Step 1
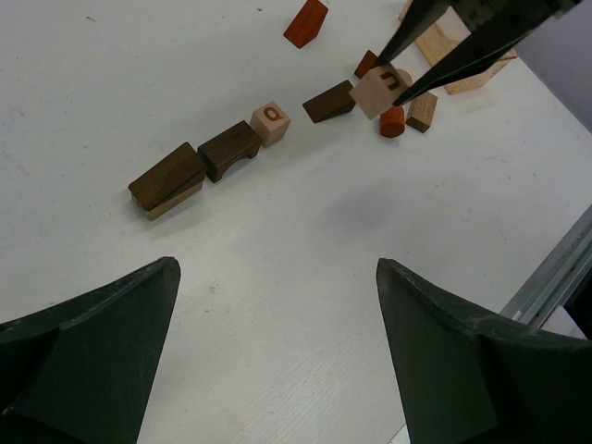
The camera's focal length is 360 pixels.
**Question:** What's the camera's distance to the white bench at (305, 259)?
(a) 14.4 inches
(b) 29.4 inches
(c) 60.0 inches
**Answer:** a

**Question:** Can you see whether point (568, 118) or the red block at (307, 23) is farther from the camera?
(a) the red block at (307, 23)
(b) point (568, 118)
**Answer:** b

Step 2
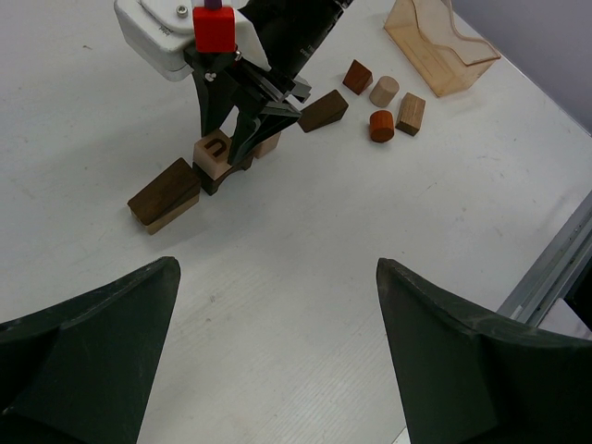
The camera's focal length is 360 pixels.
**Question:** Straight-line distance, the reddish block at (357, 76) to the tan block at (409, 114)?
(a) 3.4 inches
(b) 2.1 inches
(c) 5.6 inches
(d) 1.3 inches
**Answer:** a

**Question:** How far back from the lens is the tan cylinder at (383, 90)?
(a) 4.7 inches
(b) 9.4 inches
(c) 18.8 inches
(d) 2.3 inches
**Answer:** c

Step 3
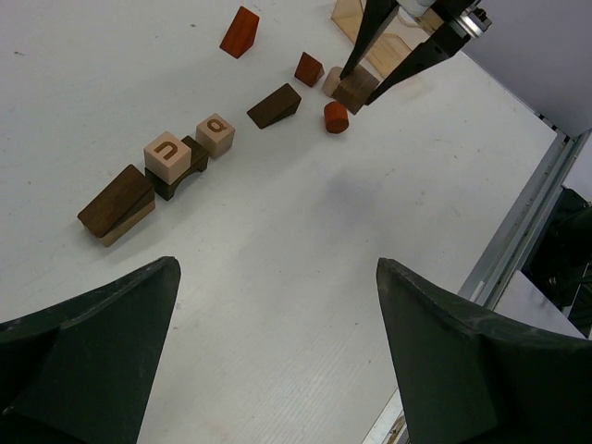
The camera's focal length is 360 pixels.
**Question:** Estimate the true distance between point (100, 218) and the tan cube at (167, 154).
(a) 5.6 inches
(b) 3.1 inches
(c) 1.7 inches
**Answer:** b

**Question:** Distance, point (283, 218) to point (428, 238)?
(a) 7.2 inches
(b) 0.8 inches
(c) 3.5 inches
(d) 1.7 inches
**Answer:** a

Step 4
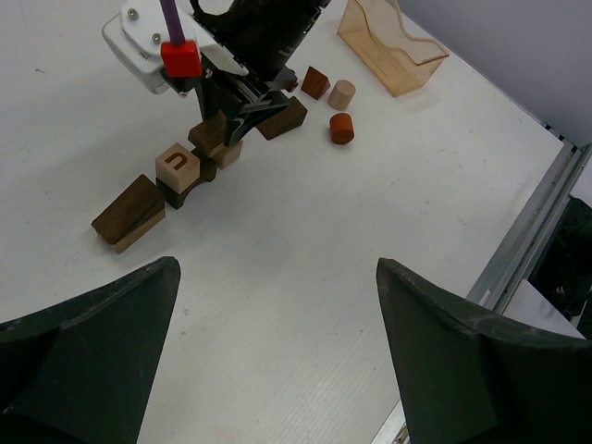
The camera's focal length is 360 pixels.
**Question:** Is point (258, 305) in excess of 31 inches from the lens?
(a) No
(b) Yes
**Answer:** a

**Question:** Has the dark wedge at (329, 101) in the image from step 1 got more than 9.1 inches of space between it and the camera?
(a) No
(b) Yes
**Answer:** b

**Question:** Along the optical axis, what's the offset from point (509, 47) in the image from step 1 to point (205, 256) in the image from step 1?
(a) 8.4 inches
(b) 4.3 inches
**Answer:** b

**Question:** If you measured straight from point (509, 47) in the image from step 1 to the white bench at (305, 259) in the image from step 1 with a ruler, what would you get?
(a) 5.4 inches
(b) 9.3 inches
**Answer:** b

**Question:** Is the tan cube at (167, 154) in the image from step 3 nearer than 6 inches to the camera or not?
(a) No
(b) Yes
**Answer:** a

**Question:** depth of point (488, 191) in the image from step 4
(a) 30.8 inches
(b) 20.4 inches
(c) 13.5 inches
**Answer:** b

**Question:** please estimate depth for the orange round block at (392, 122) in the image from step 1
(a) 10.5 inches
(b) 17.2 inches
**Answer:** b

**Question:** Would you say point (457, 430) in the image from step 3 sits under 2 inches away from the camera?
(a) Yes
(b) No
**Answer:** b

